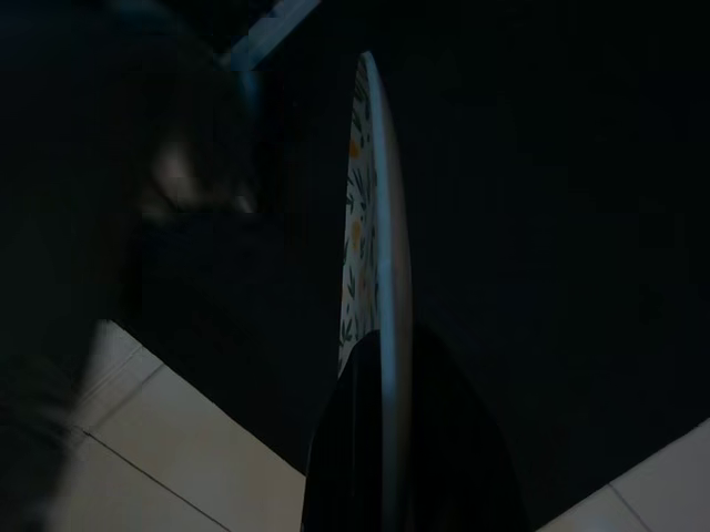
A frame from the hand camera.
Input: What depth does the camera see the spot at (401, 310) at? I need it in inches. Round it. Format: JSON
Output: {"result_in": 3}
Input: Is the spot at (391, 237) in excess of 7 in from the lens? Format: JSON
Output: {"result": false}
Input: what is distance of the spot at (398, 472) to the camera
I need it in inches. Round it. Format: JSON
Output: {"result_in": 3}
